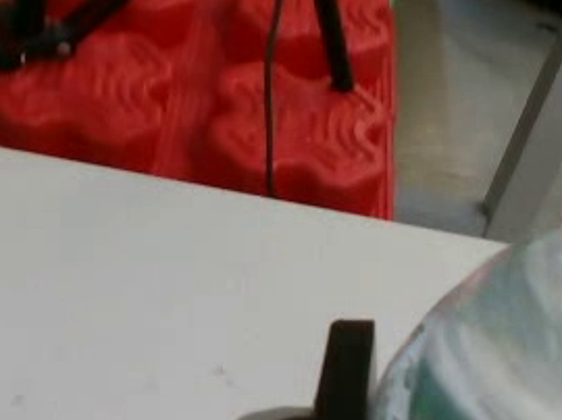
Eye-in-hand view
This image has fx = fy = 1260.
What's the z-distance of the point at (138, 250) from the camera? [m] 0.641 meters.
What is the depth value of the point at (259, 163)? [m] 0.793 meters.
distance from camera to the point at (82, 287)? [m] 0.615 meters.
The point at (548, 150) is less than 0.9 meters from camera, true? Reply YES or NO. NO.
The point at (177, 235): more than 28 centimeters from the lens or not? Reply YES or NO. YES.
